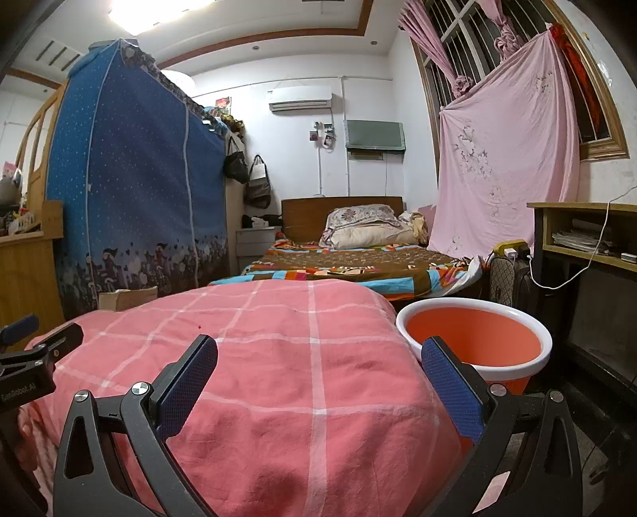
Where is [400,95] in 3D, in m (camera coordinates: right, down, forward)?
(1.059, -2.148, 2.406)

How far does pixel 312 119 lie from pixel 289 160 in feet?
2.04

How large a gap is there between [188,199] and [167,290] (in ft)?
1.99

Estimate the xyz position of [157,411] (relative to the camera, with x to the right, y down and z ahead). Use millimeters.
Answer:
(-51, 47, 57)

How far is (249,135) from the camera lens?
2.71m

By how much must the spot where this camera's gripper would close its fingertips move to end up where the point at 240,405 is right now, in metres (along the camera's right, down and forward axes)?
(-0.053, 0.059, 0.014)

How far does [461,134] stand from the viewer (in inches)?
55.30

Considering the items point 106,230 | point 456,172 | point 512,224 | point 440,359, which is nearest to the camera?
point 440,359

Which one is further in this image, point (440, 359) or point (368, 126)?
point (368, 126)

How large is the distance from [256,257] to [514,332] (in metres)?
2.34

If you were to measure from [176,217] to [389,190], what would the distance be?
94.61 inches

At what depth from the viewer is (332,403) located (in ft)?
0.52

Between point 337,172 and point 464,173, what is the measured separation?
1633 millimetres

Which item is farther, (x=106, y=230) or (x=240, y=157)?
(x=240, y=157)

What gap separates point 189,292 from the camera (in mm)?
464

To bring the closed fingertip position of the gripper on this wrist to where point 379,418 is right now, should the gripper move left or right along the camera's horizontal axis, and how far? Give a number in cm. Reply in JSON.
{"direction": "right", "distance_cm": 4.2}

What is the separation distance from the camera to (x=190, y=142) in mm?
1347

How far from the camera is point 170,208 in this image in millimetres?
1169

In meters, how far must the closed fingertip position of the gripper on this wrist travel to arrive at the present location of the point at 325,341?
0.13

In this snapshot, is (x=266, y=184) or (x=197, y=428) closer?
(x=197, y=428)

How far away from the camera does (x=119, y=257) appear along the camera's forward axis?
78.1 centimetres

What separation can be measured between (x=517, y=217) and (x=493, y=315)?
38.93 inches

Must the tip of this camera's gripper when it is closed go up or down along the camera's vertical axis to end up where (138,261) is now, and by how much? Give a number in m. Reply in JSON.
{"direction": "up", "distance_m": 0.056}

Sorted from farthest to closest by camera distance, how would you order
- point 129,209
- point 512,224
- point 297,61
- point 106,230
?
point 297,61
point 512,224
point 129,209
point 106,230

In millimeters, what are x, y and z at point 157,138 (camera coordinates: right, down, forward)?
(-849, -678, 977)

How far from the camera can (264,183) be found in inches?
107.61

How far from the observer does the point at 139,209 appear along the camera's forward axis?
2.988 feet
